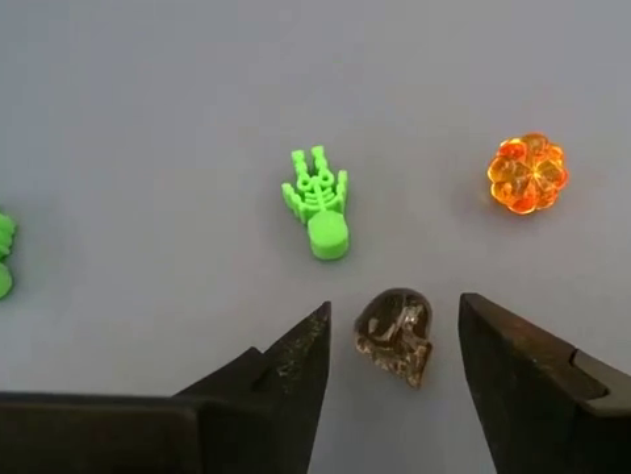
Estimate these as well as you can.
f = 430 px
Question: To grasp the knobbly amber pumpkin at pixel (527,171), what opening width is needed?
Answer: About 22 mm across.

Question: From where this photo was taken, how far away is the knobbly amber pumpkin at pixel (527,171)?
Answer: Roughly 124 mm.

